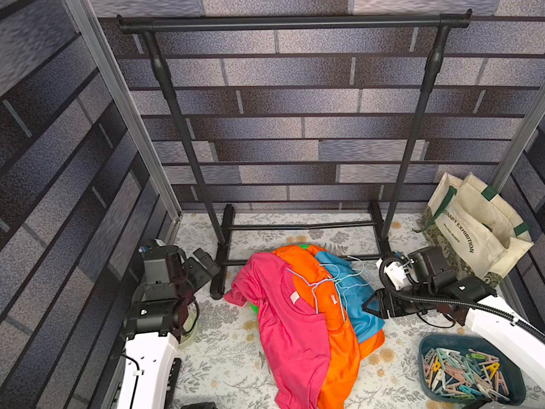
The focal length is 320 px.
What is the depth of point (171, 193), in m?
1.190
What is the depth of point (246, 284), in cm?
90.9
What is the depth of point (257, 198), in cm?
123.4
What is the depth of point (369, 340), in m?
0.809
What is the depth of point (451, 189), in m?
0.987
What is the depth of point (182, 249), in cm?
112.8
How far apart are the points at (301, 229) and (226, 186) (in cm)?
32.4
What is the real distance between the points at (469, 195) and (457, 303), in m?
0.637
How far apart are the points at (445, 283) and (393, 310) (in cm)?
12.4
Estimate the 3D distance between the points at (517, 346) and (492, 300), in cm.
8.3
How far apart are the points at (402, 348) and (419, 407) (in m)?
0.153
